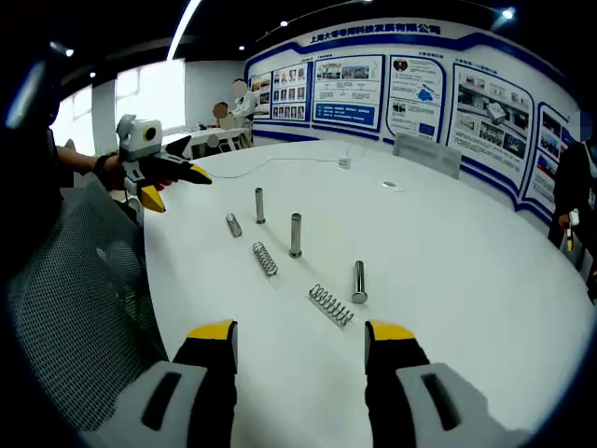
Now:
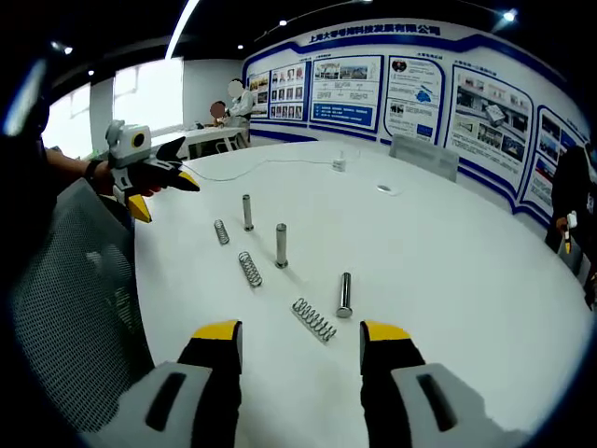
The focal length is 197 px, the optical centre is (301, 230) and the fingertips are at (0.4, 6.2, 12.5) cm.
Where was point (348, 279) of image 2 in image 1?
[361, 267]
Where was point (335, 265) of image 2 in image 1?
[347, 255]
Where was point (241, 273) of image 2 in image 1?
[255, 262]
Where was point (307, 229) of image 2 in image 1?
[317, 221]
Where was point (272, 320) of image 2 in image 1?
[286, 309]
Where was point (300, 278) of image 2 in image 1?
[314, 267]
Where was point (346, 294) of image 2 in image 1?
[360, 280]
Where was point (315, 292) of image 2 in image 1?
[330, 280]
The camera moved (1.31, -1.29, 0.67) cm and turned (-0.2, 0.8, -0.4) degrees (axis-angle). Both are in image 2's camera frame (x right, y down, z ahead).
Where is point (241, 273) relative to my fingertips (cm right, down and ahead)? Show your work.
In image 1: (255, 262)
Lens distortion: too large to triangulate
Depth ≈ 23.3 cm
Right of the camera ≈ -7.5 cm
Down from the camera ≈ 5.3 cm
Offset = (right, down, depth) − fingertips = (-7.5, 5.3, 23.3) − (0.4, 6.2, 12.5) = (-7.9, -0.9, 10.8) cm
If I closed now, would that point be between the fingertips? no
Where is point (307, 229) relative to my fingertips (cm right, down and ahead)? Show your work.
In image 1: (317, 221)
Lens distortion: small
Corrected for the turn = (317, 221) rotated by (0.2, -0.8, 0.4) degrees = (314, 220)
Disparity in y = 220 − 229 = -9 px, too small to triangulate
Depth ≈ 32.2 cm
Right of the camera = (x − centre x) × depth ÷ focal length = (307 − 301) × 32.2 ÷ 197 = 1.0 cm
Down from the camera = (y − centre y) × depth ÷ focal length = (229 − 230) × 32.2 ÷ 197 = -0.2 cm
Offset = (right, down, depth) − fingertips = (1.0, -0.2, 32.2) − (0.4, 6.2, 12.5) = (0.6, -6.4, 19.7) cm
If I closed now, would that point be between the fingertips? no
